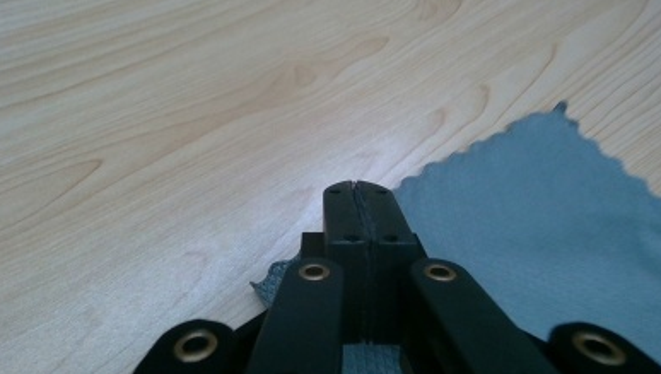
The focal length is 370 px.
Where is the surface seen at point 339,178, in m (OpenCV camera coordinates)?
(0.004, -0.004, 0.167)

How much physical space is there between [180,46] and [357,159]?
0.116 metres

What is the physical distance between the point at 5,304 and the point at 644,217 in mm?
261

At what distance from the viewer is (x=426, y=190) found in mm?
163

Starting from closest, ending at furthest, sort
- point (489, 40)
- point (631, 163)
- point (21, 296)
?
1. point (21, 296)
2. point (631, 163)
3. point (489, 40)

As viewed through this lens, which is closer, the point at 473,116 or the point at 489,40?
the point at 473,116

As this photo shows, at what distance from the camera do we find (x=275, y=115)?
0.181 metres

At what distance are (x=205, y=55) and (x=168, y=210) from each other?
0.303 feet

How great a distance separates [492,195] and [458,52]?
99 millimetres

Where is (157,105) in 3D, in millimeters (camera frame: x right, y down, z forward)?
(-84, -40, 177)

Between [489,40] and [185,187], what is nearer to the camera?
[185,187]

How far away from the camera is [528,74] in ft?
0.700

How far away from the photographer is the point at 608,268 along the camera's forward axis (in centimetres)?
15.0

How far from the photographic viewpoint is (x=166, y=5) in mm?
213

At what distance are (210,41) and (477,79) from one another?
0.148 meters

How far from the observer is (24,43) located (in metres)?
0.188

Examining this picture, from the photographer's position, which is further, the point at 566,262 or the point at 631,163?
the point at 631,163

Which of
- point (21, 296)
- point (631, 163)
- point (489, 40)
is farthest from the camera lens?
point (489, 40)

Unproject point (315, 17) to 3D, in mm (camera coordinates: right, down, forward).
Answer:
(-9, -100, 220)

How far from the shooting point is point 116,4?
0.688 ft

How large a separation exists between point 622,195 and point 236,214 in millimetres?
176

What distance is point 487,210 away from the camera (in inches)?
6.14

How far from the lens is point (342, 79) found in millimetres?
197
